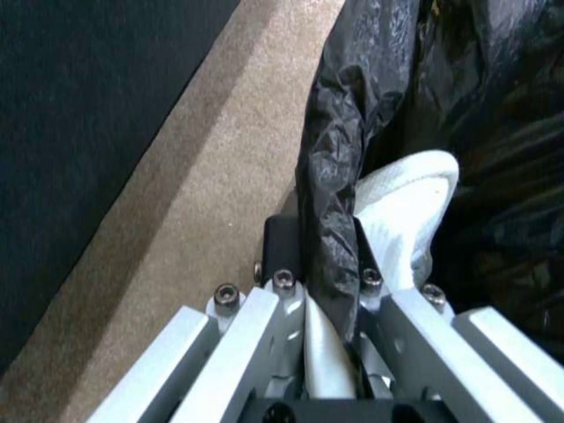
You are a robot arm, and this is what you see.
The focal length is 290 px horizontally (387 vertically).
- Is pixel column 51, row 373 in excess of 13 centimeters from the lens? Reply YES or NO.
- YES
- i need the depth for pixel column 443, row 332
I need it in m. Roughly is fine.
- about 0.07 meters
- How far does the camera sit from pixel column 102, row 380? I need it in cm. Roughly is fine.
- about 34 centimeters
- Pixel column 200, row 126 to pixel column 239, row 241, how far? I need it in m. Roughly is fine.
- about 0.17 meters
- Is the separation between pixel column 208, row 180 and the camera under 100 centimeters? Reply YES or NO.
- YES
